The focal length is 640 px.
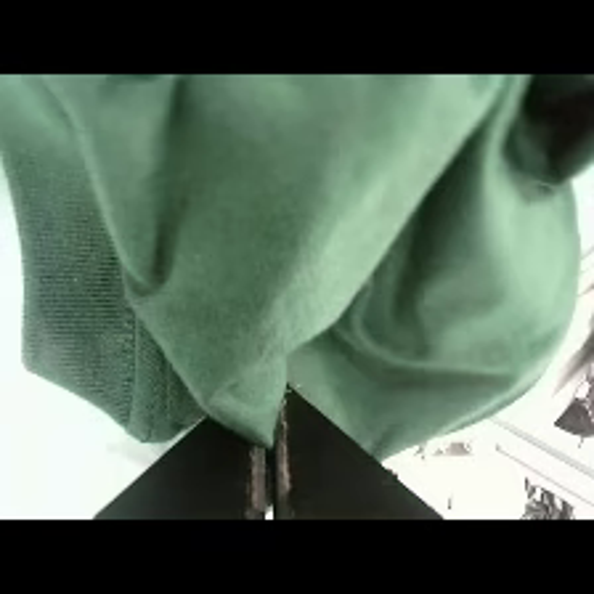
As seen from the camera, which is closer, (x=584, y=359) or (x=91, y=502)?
(x=91, y=502)

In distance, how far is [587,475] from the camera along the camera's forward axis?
321mm

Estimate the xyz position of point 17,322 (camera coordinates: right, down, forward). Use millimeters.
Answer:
(-68, 4, 166)

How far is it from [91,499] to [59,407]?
4.1cm

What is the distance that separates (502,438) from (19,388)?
0.855 ft

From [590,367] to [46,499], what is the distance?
488 mm

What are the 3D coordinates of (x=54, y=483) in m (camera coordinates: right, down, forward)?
(-0.069, 0.055, 0.199)

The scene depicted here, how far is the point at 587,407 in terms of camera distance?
1.808 feet

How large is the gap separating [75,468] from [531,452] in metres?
0.241

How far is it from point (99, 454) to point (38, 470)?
0.020m

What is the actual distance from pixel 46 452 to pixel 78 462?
0.013m

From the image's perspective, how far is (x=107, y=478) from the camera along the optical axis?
213 mm

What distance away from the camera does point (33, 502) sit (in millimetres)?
197

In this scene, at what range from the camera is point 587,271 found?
0.446 meters

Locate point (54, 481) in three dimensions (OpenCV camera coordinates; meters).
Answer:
(-0.069, 0.054, 0.199)

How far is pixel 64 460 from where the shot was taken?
0.198 metres

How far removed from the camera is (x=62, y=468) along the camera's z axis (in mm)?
199

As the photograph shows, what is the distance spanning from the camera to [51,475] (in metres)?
0.197

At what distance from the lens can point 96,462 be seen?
0.680 ft
